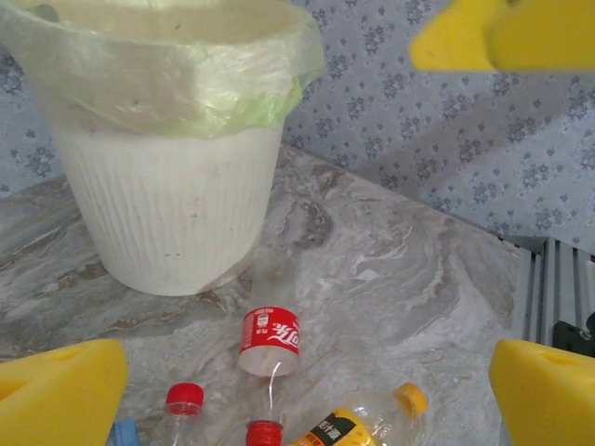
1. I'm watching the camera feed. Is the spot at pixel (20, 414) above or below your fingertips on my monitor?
below
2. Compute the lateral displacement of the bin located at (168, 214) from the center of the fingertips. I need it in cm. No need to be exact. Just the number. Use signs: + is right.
-13
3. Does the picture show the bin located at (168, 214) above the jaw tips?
yes
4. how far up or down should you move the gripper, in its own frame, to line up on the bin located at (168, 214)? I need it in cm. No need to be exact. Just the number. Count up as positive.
-7
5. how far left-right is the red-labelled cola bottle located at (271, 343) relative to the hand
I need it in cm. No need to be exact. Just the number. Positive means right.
-3
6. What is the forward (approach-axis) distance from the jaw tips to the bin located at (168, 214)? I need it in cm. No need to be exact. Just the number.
25
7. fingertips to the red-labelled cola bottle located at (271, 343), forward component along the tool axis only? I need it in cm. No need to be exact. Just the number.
20
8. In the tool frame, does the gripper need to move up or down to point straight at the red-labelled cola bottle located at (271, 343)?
down
